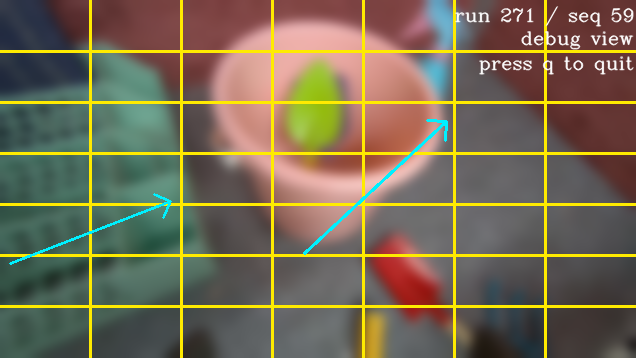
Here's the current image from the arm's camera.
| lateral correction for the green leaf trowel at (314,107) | Left: 36 mm. |
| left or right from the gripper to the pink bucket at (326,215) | Left. |
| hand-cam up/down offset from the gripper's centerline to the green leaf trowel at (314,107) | Up: 16 mm. |
